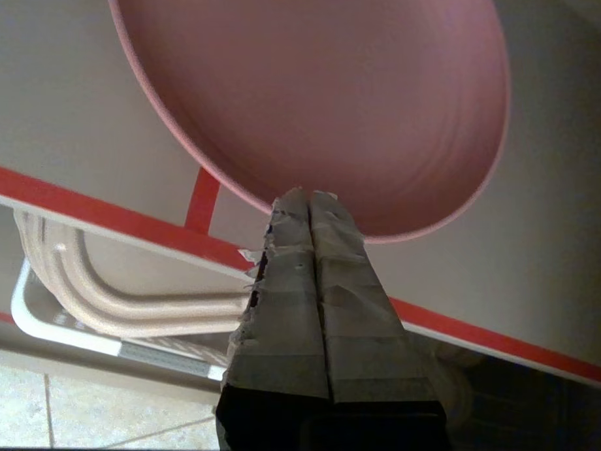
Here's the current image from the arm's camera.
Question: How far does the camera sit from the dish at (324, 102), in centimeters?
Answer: 19.4 cm

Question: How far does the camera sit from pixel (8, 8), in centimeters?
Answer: 13.5 cm

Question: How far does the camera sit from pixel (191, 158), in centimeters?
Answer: 15.9 cm

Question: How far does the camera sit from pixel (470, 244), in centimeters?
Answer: 22.7 cm

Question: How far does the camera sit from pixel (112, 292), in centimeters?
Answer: 22.6 cm

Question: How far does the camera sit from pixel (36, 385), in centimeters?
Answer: 51.6 cm

